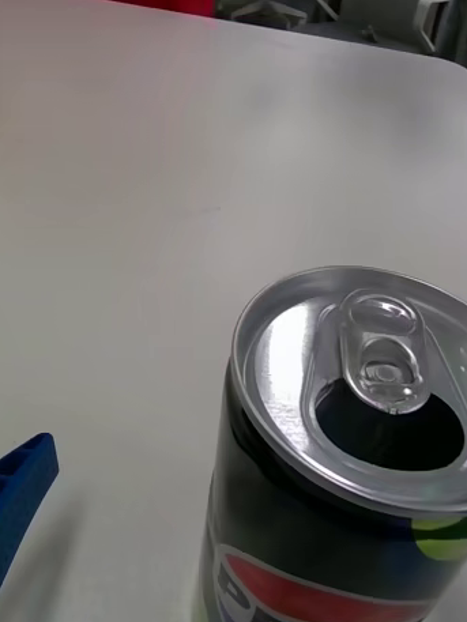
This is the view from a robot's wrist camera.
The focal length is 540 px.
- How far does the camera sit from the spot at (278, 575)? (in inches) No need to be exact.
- I'd estimate 3 inches.
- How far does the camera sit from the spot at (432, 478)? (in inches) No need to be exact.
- I'd estimate 3 inches.
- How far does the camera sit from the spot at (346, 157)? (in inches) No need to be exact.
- I'd estimate 16 inches.
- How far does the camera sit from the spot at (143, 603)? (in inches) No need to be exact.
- I'd estimate 6 inches.
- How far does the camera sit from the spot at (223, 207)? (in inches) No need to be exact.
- I'd estimate 13 inches.
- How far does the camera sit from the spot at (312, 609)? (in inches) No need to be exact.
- I'd estimate 4 inches.
